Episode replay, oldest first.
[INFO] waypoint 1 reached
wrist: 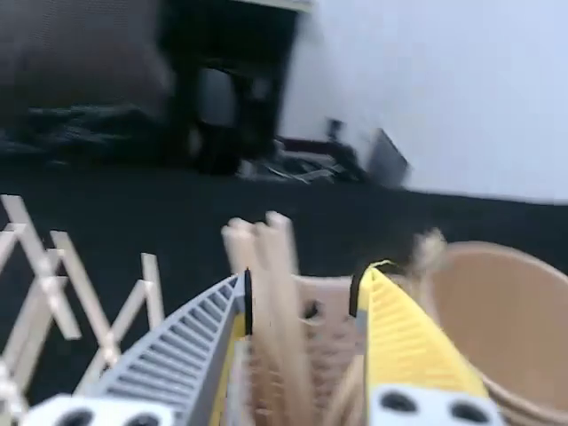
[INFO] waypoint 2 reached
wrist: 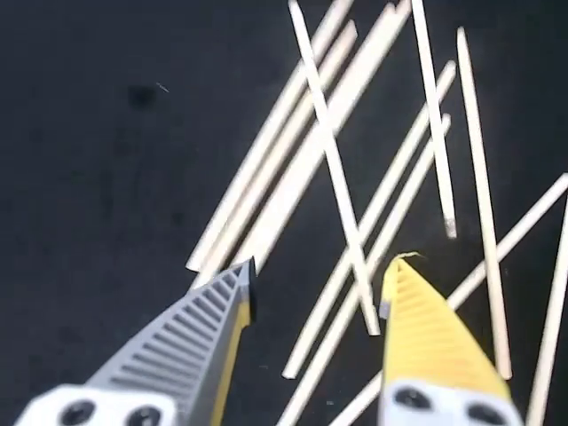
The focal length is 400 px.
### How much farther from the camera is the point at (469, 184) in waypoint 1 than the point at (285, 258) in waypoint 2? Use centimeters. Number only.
95.8

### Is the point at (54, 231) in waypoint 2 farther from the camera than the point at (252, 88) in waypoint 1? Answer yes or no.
no

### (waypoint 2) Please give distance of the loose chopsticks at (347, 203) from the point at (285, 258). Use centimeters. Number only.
4.4

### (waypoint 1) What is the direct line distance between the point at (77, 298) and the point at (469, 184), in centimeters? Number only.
111.6

